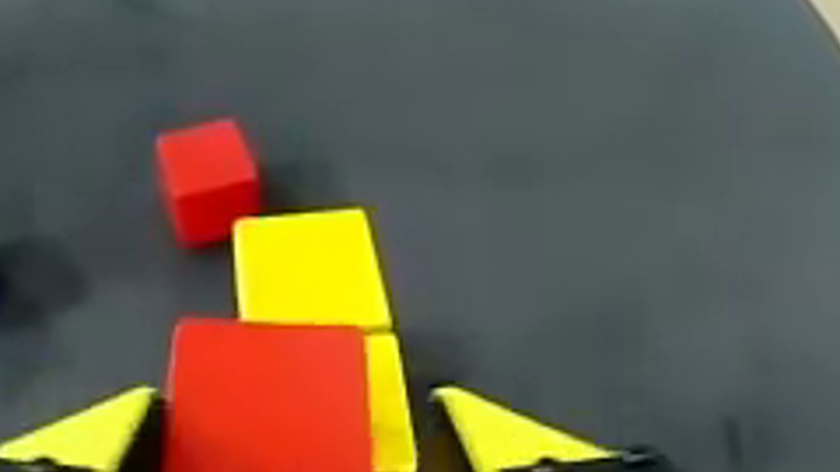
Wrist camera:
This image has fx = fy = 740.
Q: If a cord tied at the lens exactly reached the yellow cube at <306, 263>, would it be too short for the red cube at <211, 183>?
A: yes
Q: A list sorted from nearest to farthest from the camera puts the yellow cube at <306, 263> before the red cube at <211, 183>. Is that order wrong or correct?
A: correct
